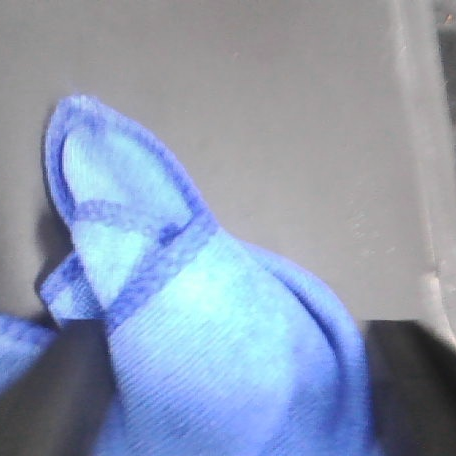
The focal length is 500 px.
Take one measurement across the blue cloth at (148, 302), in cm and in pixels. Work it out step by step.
Actual span ≈ 7.5 cm
Endpoints: (58, 320), (307, 272)
Span in pixels = √((307 − 58)² + (320 − 272)²) = 254 px
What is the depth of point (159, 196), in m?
0.148
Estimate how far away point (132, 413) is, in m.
0.112
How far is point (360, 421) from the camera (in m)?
0.112
